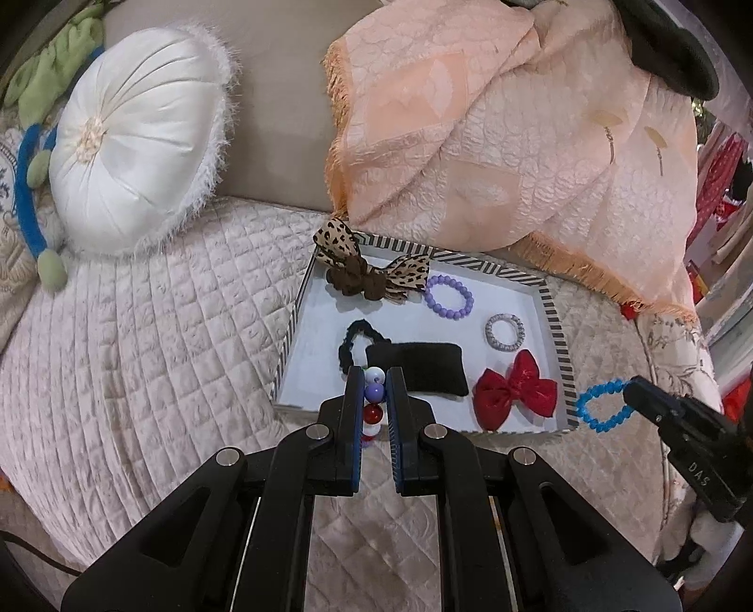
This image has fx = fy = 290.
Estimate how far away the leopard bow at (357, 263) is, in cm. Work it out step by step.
Physical size ~ 13.5 cm
Edges: (318, 247), (424, 290)
Size in the image = sqrt((424 - 318)**2 + (290 - 247)**2) = 114 px
Distance = focal length * physical size / size in the image = 290 * 13.5 / 114 = 34.3 cm
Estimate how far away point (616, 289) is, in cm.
44.4
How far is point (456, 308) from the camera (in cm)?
35.9
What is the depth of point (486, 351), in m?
0.329
